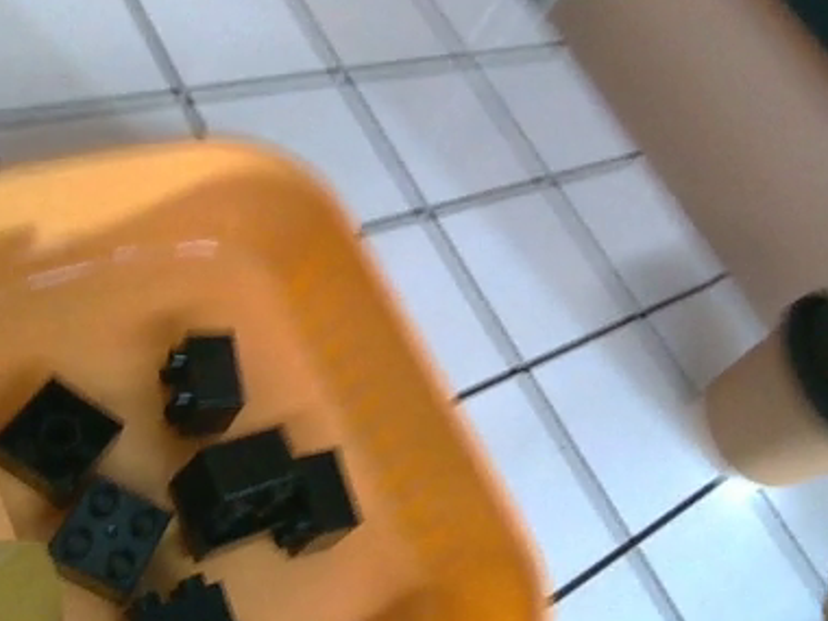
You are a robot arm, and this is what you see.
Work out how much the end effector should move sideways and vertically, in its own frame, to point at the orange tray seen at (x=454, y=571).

It's 0.8 cm to the right and 18.7 cm down.

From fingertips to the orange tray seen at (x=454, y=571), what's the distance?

It measures 26.2 cm.

